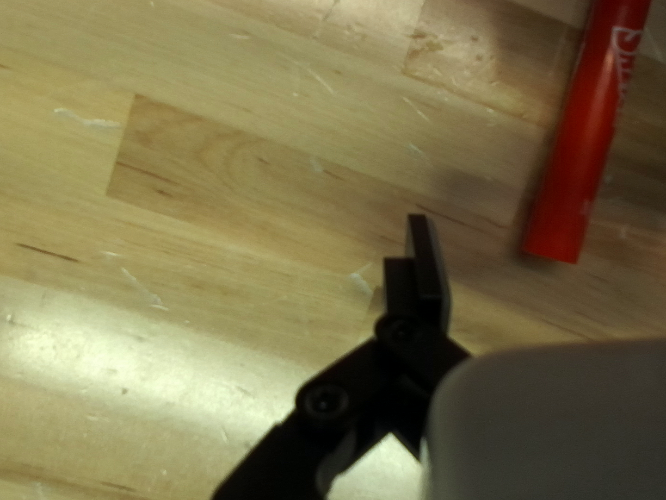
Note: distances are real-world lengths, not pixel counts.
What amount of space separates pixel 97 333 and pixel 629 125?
0.649 feet

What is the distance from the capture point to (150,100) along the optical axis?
164 mm

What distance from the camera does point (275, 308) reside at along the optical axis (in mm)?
173

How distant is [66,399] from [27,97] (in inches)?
4.01

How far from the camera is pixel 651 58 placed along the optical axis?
163 mm

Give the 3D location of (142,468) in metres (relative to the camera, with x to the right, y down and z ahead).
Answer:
(-0.067, 0.078, 0.179)

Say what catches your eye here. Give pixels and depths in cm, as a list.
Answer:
- red marker [583, 148]: 15.6 cm

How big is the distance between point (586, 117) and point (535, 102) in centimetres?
1.8

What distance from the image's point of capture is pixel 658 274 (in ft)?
0.565

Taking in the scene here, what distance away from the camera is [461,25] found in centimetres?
16.2

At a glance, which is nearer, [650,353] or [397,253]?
[650,353]

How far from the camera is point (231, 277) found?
171 mm

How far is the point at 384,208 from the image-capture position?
6.65 inches

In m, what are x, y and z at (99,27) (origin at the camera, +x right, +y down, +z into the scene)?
(-0.074, -0.071, 0.162)

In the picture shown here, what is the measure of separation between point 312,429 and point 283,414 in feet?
0.304

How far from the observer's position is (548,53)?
0.163 metres
